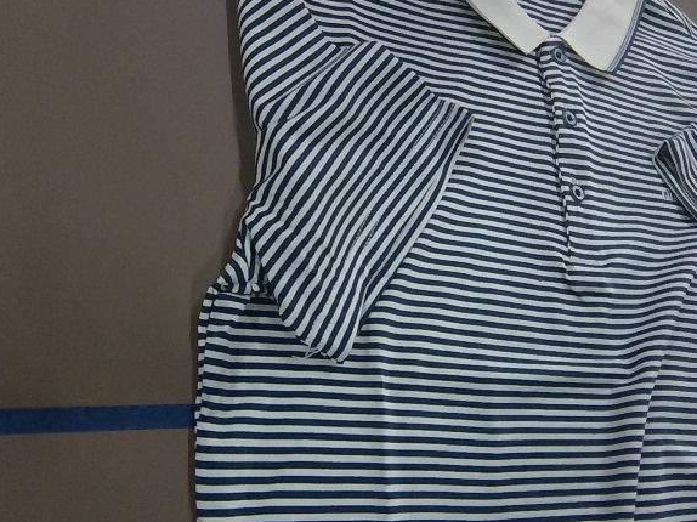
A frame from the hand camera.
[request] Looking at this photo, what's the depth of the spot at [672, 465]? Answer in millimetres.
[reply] 325 mm from the camera.
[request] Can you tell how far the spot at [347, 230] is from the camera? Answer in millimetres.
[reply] About 290 mm.
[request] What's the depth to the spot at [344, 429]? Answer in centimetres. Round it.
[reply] Close to 27 cm.
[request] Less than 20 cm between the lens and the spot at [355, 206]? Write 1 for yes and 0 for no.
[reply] 0
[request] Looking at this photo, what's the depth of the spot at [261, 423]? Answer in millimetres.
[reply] Depth: 254 mm.
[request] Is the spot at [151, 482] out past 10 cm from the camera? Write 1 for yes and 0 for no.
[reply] 1
